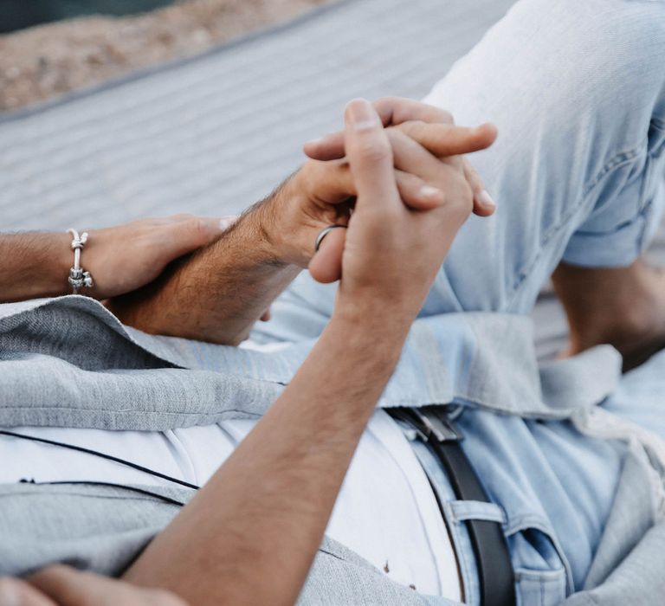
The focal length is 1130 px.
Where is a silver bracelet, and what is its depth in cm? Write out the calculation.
Pixel: (77, 270)
Edge pixels: (75, 229), (77, 293)
Span in pixels = √((77 - 75)² + (293 - 229)²) = 64 px
Actual span ≈ 4.6 cm
Distance = focal length · actual span / span in pixels = 1130 · 4.6 / 64 = 81.2 cm
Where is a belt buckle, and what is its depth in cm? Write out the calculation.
Pixel: (429, 423)
Edge pixels: (390, 409), (463, 436)
Span in pixels = √((463 - 390)² + (436 - 409)²) = 78 px
Actual span ≈ 5.4 cm
Distance = focal length · actual span / span in pixels = 1130 · 5.4 / 78 = 78.2 cm
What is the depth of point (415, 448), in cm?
77.0
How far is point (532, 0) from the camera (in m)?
0.821
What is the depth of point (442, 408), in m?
0.810
